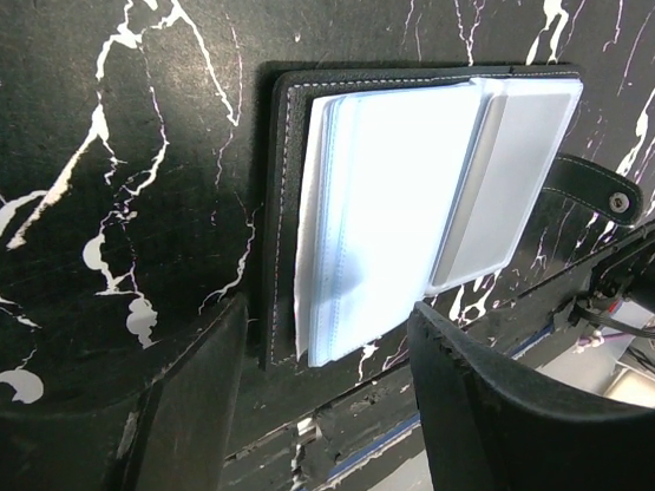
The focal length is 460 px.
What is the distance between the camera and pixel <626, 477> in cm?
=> 4.4cm
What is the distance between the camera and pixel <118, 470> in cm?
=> 6.2cm
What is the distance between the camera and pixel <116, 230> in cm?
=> 11.3cm
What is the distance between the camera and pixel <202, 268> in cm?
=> 13.5cm
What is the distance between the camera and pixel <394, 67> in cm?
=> 14.0cm
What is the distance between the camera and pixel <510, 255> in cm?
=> 24.1cm
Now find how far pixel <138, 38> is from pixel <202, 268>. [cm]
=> 6.4cm
